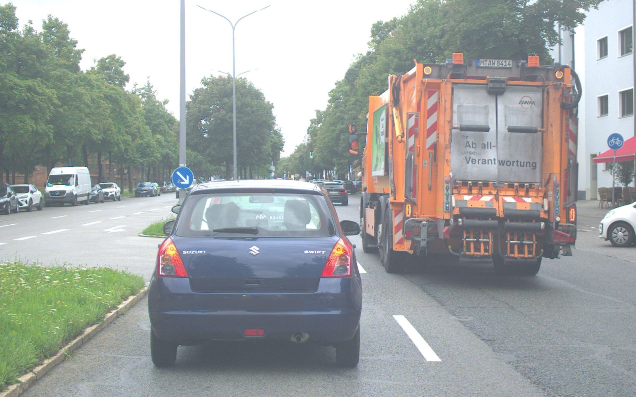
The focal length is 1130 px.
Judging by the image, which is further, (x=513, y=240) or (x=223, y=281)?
(x=513, y=240)

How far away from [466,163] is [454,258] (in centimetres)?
273

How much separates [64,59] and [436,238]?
63.1 m

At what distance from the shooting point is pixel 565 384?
853 centimetres

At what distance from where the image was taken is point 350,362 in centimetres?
889

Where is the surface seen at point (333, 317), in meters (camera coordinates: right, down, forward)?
(0.13, 0.93, 8.62)

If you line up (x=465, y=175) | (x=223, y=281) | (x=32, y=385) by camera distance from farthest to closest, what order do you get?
(x=465, y=175) → (x=223, y=281) → (x=32, y=385)

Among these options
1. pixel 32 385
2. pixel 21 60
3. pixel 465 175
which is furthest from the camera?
pixel 21 60

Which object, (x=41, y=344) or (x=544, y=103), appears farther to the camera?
(x=544, y=103)

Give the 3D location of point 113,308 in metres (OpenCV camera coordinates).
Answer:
(-2.07, 1.16, 11.59)

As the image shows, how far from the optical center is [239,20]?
59720 millimetres

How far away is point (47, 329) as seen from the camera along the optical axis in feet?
30.5

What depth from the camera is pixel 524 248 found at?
1577 cm

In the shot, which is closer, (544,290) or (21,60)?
(544,290)

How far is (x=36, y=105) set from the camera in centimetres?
6390

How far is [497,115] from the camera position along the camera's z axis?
15.6 metres

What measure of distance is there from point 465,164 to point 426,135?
0.91 metres

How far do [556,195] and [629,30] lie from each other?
41.6 metres

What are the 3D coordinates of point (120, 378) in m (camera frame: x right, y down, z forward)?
(-1.47, 1.39, 8.57)

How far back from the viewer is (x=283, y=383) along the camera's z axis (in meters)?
8.44

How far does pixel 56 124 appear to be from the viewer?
68.4 metres

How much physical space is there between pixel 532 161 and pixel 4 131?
5270 centimetres

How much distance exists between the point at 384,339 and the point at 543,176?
18.3 feet
